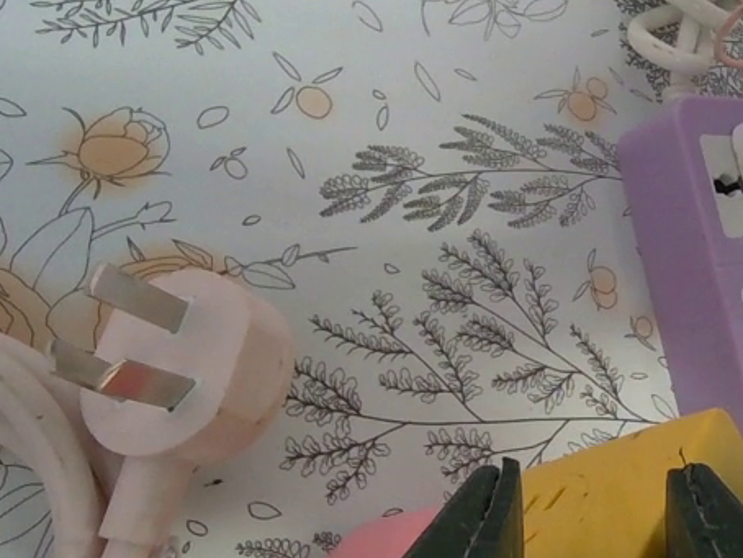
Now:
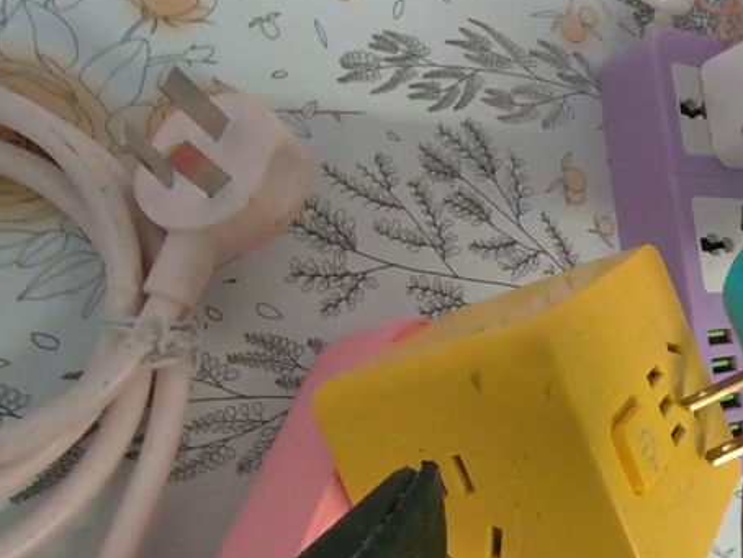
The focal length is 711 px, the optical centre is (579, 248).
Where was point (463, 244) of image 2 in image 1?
[486, 381]
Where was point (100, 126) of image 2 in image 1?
[39, 324]
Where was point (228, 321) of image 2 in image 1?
[215, 533]
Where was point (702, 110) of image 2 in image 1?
[740, 184]
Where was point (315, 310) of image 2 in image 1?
[319, 496]
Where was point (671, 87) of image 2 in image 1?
[702, 163]
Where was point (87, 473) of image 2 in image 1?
out of view
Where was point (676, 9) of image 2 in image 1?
[695, 68]
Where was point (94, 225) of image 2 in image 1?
[34, 458]
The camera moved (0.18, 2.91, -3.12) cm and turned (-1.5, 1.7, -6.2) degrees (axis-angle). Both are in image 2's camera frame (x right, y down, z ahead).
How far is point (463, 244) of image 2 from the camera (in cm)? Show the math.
Match in image 1: (486, 381)
Lens distortion: small
Corrected for the turn = (486, 381) rotated by (1.5, -1.7, 6.2) degrees = (452, 350)
Shift in y = 350 - 244 = 106 px
Pixels from centre = 350 - 248 = 102 px
Depth = (focal length * move down - pixels from centre * move ahead) / shift = (711 * 2.91 - 102 * (-3.12)) / 106 = (2069.01 - (-318.24)) / 106 = 2387.25 / 106 = 22.5 cm
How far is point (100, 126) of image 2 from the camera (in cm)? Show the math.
Match in image 1: (39, 324)
Lens distortion: too large to triangulate
Depth by eye ≈ 17.0 cm
